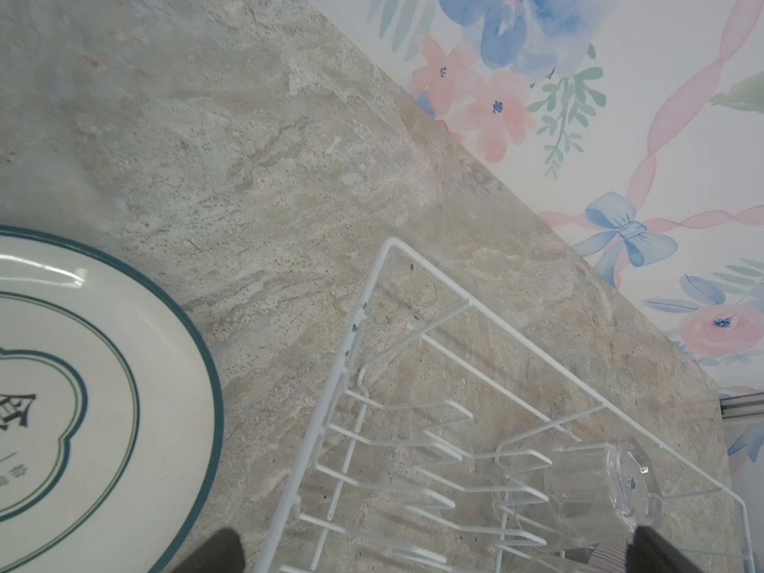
**Question:** quick check: the green-rimmed plate @ x=33, y=417 left or right of the tool tip
**Answer:** left

**Question:** how far forward along the tool axis is the green-rimmed plate @ x=33, y=417 relative to the finger tips
(Unit: mm) Just the number.
**Answer:** 86

